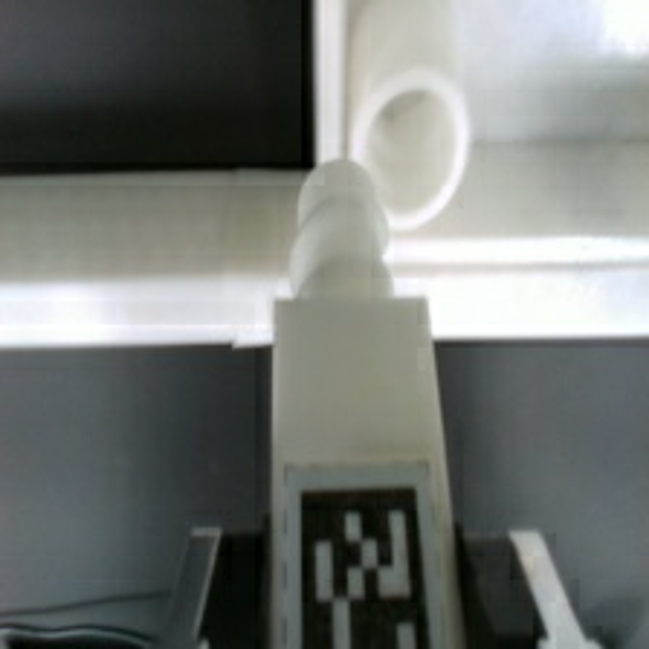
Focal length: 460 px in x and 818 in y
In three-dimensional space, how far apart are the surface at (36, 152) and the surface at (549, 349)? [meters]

~0.224 metres

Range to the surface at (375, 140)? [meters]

I'd estimate 0.144 metres.

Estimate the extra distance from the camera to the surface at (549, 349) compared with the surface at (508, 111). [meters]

Depth difference is 0.063 metres.

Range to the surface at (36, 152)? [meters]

0.170 metres, roughly.

